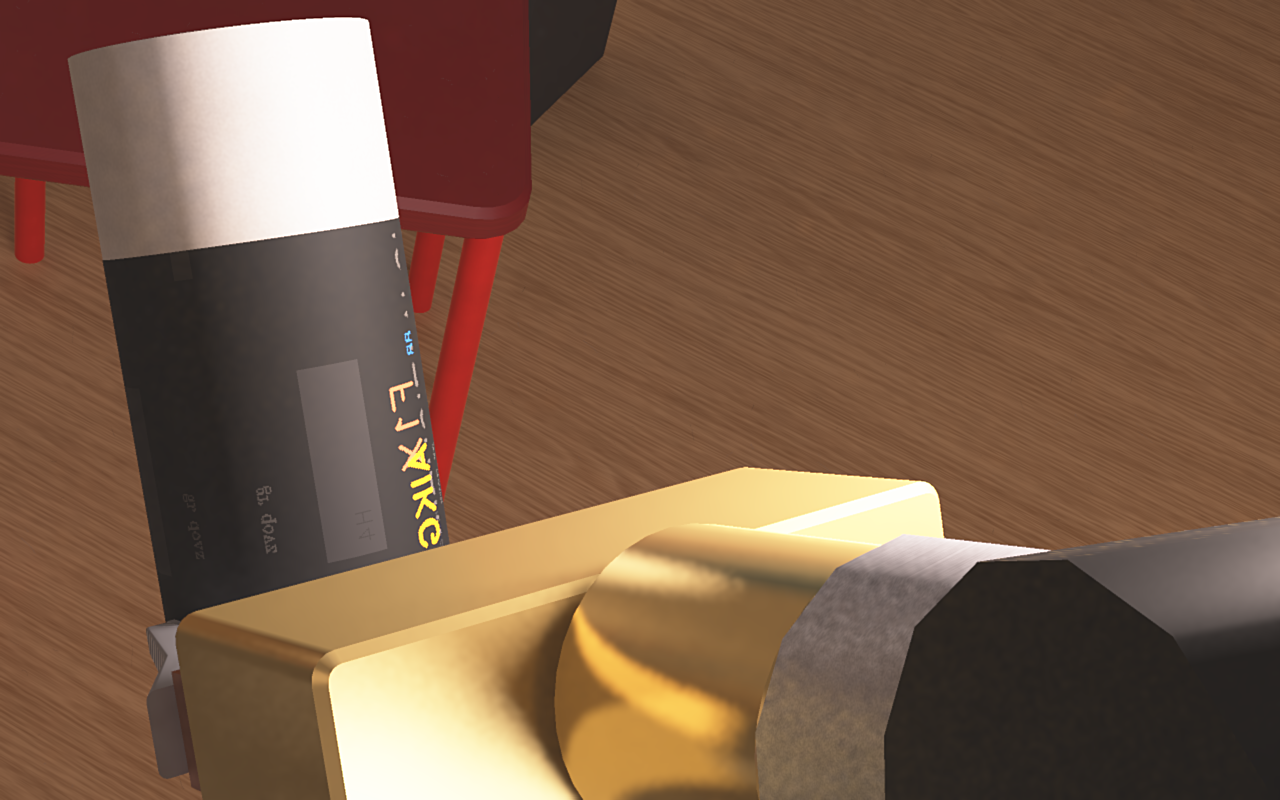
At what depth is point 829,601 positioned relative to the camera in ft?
0.830

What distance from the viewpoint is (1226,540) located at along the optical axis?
0.195 m

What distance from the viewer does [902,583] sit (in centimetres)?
24.7

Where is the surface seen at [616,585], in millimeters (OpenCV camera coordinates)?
(-3, 27, 292)

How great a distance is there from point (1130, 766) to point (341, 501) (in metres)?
0.230

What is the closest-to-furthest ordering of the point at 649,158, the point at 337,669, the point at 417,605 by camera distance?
the point at 337,669
the point at 417,605
the point at 649,158

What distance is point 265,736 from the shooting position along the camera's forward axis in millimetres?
293

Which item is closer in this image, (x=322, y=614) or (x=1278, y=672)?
(x=1278, y=672)

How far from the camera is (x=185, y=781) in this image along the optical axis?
157.4 cm

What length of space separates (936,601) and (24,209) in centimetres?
177.3

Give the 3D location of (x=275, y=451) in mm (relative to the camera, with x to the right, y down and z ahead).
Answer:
(-70, 10, 383)

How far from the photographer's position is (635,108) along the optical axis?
233.3 centimetres

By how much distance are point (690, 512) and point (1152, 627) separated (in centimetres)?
16.9

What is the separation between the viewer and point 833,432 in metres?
2.020

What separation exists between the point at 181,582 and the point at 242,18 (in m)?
1.190

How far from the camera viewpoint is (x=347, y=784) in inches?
10.93

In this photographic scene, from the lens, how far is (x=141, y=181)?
38.0 cm

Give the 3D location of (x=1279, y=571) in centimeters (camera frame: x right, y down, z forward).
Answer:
(6.0, 1.6, 18.9)

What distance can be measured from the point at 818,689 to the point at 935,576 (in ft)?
0.065

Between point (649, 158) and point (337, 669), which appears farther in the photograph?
point (649, 158)

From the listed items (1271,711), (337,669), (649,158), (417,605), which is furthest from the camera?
(649,158)

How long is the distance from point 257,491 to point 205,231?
0.166 feet
